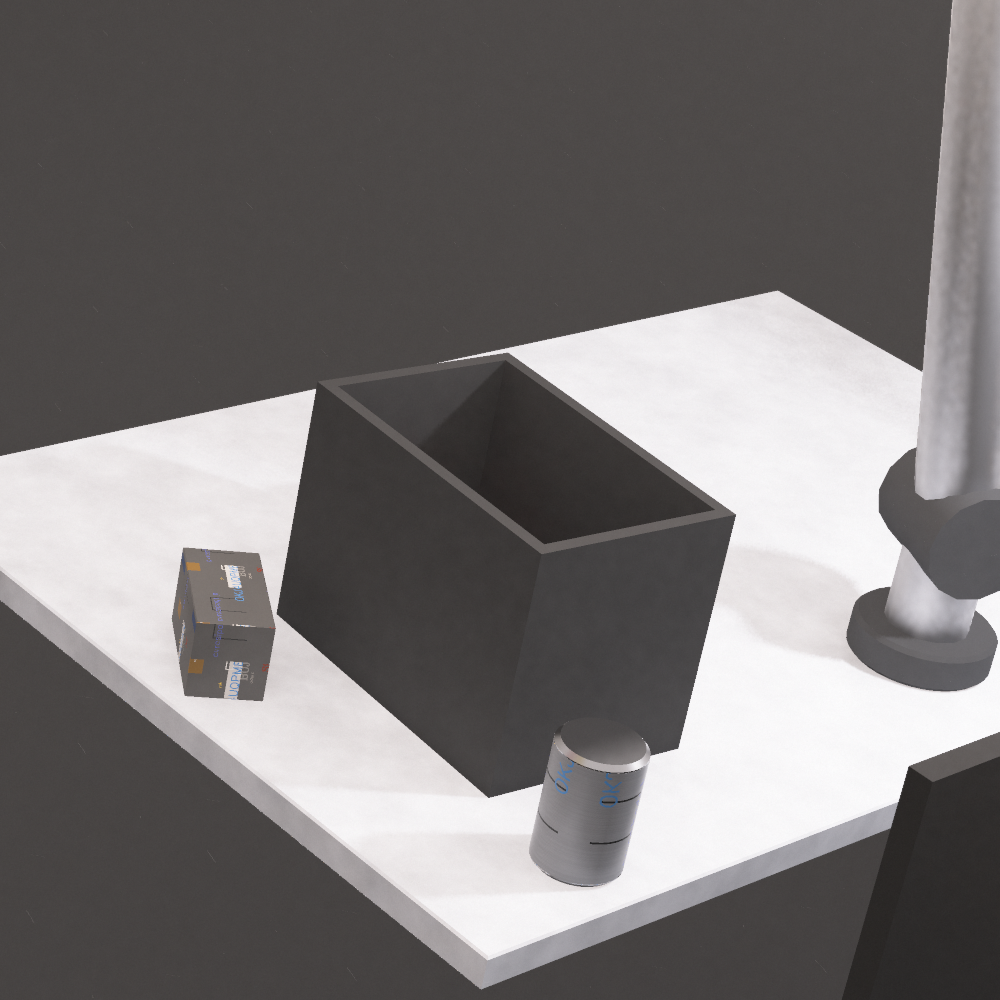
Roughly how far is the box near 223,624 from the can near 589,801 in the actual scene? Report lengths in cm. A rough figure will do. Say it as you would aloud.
Thirty-five centimetres.
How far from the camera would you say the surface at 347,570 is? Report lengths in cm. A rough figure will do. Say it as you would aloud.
Two hundred sixty-two centimetres.
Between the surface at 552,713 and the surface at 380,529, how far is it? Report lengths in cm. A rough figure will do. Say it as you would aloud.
Twenty-one centimetres.
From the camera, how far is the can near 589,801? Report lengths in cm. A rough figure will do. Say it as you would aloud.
Two hundred thirty-eight centimetres.
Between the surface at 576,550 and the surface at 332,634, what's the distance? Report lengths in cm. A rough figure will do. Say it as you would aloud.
Thirty centimetres.
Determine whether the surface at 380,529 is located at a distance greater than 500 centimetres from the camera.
No.
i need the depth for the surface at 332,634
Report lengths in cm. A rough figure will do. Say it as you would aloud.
Two hundred sixty-five centimetres.
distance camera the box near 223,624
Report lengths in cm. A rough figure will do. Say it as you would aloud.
Two hundred fifty-four centimetres.
